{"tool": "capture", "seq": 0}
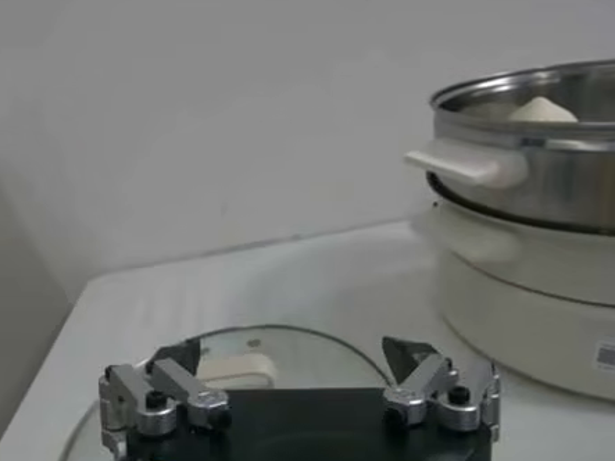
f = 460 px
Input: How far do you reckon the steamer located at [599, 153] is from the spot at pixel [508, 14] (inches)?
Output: 17.1 inches
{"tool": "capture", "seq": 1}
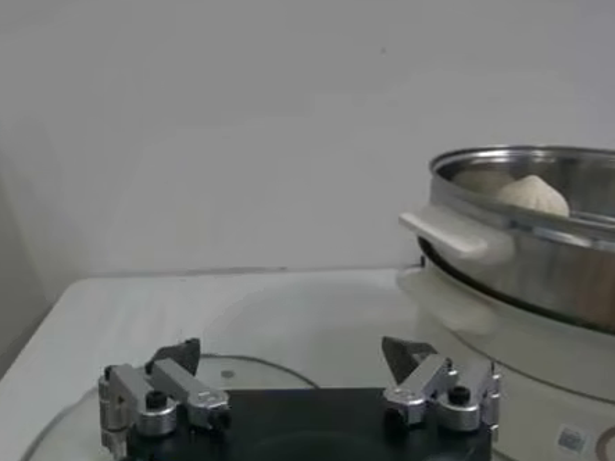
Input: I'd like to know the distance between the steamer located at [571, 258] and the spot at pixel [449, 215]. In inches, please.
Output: 3.5 inches
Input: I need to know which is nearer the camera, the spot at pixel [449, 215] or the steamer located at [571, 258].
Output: the steamer located at [571, 258]
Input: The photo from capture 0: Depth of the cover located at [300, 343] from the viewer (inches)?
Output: 18.5 inches
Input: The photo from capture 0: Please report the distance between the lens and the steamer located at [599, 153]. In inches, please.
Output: 11.5 inches
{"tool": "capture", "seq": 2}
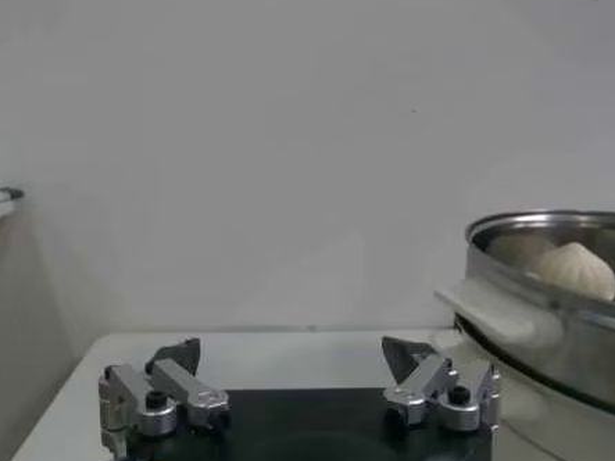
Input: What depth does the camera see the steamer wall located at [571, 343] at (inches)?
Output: 12.1 inches
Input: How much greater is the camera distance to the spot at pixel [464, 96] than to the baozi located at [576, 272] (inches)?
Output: 6.7 inches
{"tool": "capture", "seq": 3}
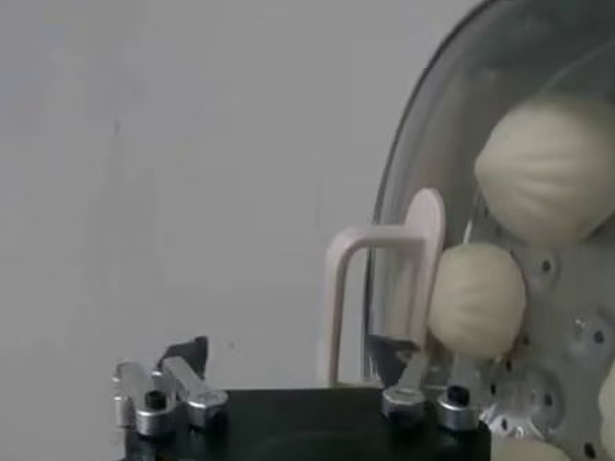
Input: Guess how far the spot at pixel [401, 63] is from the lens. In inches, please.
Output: 19.3 inches
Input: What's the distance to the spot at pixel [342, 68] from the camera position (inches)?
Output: 19.0 inches
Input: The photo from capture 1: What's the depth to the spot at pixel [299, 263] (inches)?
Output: 28.3 inches
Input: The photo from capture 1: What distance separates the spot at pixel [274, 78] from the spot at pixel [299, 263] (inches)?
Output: 10.9 inches
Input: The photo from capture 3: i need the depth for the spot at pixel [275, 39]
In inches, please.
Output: 18.4 inches
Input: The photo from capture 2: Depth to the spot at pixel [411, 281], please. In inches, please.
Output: 27.4 inches
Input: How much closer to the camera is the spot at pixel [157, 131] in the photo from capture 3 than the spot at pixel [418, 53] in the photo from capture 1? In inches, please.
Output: 6.8 inches
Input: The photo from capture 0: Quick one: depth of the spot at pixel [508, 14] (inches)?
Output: 25.2 inches
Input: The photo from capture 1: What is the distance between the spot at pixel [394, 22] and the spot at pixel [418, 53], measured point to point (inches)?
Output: 2.0 inches
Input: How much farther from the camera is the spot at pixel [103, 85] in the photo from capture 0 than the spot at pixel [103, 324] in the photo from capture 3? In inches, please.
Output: 4.6 inches
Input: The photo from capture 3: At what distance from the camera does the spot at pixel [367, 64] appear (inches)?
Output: 19.1 inches
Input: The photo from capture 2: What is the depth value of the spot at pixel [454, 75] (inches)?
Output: 24.4 inches
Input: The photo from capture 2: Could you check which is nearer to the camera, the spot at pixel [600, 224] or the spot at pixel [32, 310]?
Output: the spot at pixel [600, 224]
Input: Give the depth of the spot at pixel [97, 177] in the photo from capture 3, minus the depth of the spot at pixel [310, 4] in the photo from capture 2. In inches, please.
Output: -5.0 inches
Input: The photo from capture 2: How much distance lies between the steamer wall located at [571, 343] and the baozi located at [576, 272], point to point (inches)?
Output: 7.0 inches
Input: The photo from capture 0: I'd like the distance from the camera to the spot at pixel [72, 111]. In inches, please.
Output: 23.3 inches
